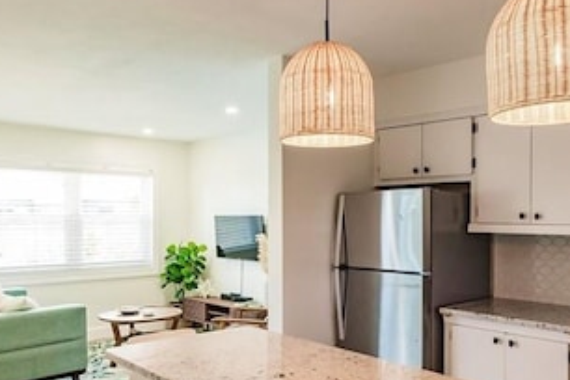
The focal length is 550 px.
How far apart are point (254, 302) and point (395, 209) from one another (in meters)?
3.24

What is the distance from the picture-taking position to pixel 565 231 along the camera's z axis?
9.82 ft

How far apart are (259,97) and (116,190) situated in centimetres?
302

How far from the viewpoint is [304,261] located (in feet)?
11.5

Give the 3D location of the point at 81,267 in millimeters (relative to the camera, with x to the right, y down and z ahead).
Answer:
(-2372, 921, 6522)

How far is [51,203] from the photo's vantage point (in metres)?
6.36

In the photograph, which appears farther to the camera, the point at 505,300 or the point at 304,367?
the point at 505,300

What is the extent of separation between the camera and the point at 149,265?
23.2 ft

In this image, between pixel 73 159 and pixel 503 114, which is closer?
pixel 503 114

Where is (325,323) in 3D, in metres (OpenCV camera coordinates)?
(0.27, 0.90, 3.62)

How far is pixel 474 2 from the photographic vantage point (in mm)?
2610

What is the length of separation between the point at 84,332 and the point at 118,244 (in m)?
2.37

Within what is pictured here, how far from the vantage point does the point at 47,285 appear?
20.4 ft

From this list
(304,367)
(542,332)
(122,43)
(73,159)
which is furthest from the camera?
(73,159)

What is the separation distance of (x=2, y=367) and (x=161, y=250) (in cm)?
316

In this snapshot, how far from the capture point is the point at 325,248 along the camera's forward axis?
3656mm

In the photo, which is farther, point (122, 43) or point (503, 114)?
point (122, 43)

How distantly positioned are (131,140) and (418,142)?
428 centimetres

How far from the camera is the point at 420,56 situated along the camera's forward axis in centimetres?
346

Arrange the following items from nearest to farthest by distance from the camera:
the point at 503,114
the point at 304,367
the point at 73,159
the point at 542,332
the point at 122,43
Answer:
the point at 503,114
the point at 304,367
the point at 542,332
the point at 122,43
the point at 73,159

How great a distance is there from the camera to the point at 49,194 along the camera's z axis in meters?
6.35

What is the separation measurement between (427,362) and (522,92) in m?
2.37

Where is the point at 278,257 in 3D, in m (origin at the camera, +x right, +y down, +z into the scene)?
(-0.04, 0.43, 3.42)
